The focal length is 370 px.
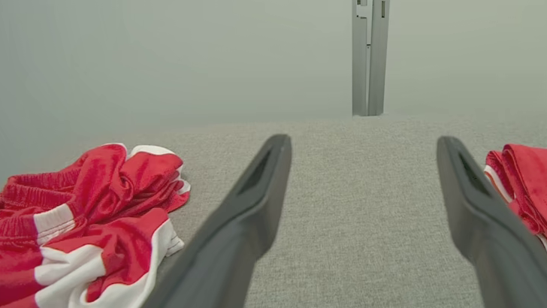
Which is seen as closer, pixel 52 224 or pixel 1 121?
pixel 52 224

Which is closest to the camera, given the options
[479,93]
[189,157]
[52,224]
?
[52,224]

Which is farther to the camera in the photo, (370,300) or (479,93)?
(479,93)

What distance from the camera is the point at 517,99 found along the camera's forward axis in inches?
31.65

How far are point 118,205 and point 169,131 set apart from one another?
0.719 feet

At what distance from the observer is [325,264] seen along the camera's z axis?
0.286 metres

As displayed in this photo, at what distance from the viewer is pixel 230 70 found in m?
0.826

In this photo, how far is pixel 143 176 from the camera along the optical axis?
0.361 metres

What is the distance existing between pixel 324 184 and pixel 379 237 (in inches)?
3.59

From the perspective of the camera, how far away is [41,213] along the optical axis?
0.973ft

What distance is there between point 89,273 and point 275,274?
12.1 cm

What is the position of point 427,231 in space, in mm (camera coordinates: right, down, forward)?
(130, 66, 297)

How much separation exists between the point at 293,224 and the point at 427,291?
4.90 inches

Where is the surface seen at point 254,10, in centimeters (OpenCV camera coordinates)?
(-3.9, -29.8, 75.8)

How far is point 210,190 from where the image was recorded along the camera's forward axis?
1.280 ft

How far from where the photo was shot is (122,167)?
1.192 feet

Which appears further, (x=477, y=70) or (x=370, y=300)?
(x=477, y=70)

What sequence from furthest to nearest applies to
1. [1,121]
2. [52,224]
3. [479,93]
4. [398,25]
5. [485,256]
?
[1,121] > [479,93] > [398,25] > [52,224] > [485,256]

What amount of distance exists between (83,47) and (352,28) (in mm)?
559

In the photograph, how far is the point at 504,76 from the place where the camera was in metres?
0.779

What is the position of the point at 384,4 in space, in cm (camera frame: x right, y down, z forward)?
(23.1, -31.8, 72.9)

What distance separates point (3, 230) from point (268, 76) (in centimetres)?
60.1

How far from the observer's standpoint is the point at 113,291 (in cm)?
26.2
